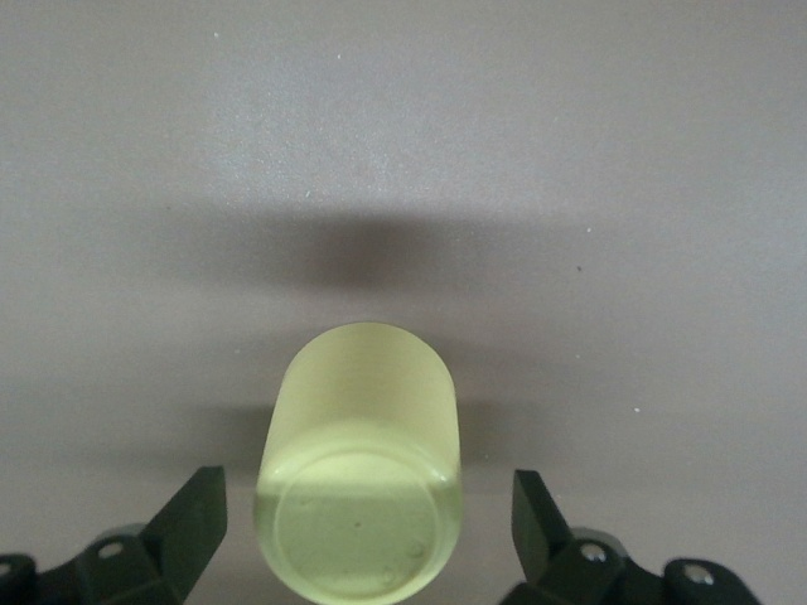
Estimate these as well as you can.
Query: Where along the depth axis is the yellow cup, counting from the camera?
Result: 12.8 cm
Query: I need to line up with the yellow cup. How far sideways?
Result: left: 0.2 cm
